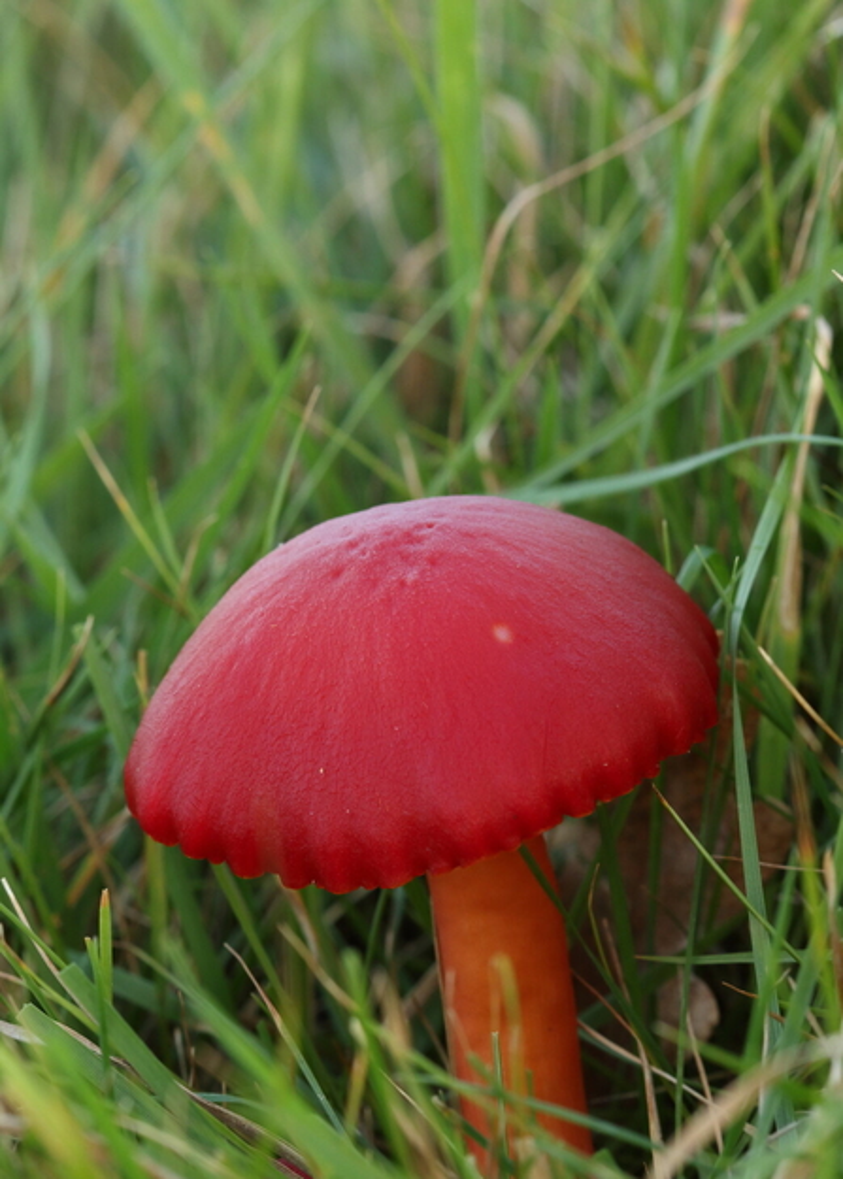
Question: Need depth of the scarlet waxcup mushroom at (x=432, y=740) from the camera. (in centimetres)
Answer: 15

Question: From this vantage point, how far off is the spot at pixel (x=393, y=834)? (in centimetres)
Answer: 15

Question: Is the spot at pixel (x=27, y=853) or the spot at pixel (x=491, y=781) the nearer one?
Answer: spot at pixel (x=491, y=781)

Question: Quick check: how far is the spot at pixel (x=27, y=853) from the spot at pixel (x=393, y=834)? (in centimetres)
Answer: 6

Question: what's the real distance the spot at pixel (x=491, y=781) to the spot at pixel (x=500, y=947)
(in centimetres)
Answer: 3

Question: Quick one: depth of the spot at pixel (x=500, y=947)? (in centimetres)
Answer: 17

